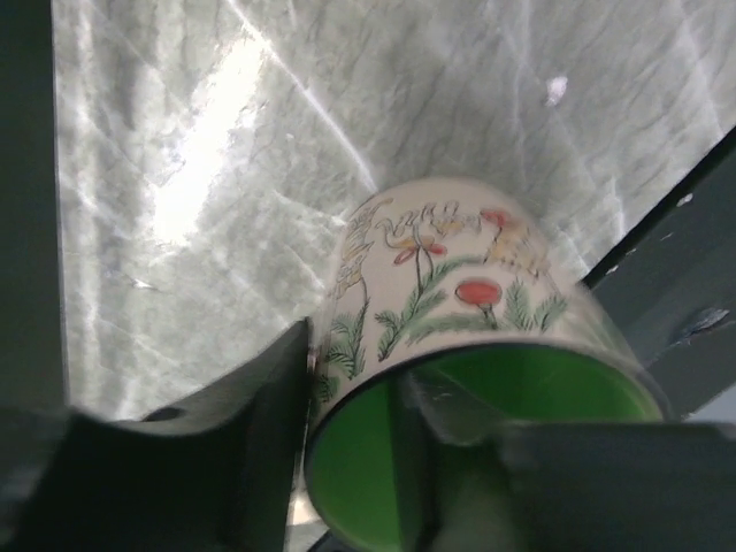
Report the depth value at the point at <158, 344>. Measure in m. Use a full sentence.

Measured from the camera, the point at <158, 344> is 0.240 m away.

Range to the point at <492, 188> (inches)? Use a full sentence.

The distance from the camera to the point at <492, 188> is 7.5 in.

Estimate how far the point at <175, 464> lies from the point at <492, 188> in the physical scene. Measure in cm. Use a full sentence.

A string stretched from the point at <492, 188> to the point at <175, 464> would measure 17.1 cm.

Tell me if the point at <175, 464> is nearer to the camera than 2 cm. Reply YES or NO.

NO

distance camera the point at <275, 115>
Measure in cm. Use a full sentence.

The point at <275, 115> appears at a camera distance of 17.8 cm.

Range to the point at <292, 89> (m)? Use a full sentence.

The camera sees the point at <292, 89> at a depth of 0.173 m.

